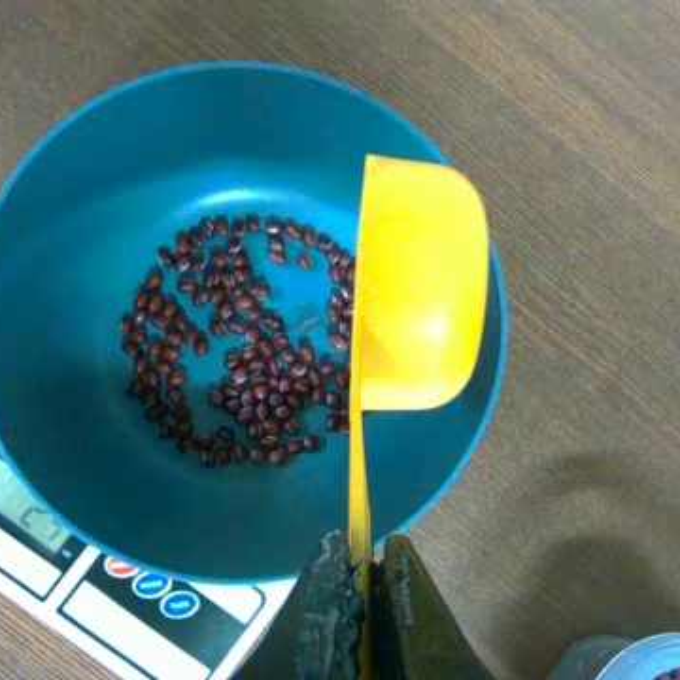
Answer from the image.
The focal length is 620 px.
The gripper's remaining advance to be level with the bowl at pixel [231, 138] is 17.0 centimeters.
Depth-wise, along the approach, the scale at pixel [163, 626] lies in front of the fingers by 10.9 centimeters.
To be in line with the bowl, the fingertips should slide 5.5 centimeters left.
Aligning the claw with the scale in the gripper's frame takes 8.8 centimeters left and 14.3 centimeters down.
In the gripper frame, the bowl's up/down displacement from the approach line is 4.4 centimeters up.
